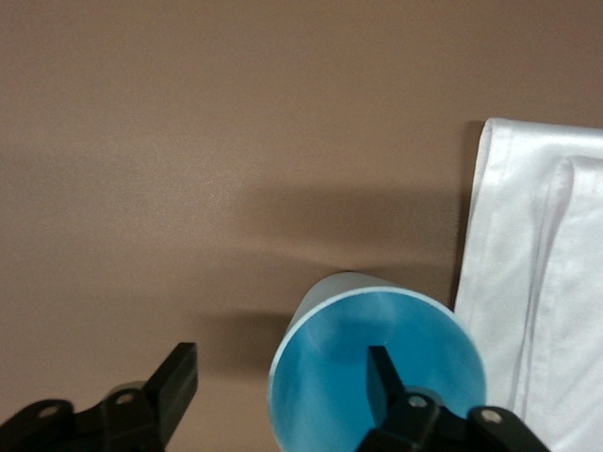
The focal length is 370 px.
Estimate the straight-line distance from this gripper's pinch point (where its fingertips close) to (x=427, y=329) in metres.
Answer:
0.07

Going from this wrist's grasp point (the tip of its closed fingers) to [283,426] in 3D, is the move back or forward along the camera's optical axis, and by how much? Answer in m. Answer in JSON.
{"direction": "back", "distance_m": 0.035}

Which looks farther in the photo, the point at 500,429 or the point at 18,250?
the point at 18,250

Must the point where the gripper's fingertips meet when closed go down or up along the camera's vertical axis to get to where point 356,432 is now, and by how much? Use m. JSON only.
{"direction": "down", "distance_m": 0.026}

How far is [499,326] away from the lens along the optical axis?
205mm

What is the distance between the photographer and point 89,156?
0.651 feet

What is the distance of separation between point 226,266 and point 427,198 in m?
0.12

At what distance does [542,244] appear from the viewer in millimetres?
200

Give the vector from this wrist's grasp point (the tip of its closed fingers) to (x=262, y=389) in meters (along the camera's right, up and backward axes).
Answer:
(-0.014, -0.029, -0.043)

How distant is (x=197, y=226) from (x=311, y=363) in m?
0.10

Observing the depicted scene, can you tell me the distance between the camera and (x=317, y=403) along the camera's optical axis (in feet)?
0.55

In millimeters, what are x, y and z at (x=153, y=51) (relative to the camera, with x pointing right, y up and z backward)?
(-81, 96, -195)

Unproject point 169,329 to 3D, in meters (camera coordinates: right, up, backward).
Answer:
(-0.076, -0.056, -0.205)

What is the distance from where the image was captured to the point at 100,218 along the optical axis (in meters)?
0.20

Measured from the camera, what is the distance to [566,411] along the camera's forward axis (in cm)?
20.7

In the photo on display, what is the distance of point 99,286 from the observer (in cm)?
20.3

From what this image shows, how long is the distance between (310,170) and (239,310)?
0.09 m

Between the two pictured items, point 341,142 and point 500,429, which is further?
point 341,142

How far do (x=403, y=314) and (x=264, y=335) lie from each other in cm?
7.8

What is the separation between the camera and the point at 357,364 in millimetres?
207

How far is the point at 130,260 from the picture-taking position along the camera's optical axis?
0.664 feet

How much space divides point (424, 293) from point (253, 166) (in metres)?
0.12

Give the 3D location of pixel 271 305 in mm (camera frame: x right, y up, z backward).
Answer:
(-18, -42, -205)

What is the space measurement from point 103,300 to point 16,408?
0.264ft
